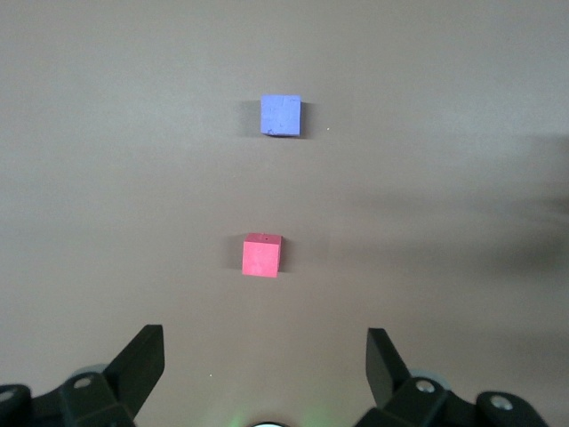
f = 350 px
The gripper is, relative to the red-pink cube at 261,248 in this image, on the right.
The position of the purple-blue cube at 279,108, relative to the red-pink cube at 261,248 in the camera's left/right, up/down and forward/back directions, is 3.1 cm to the right, 22.1 cm up and 4.4 cm back.
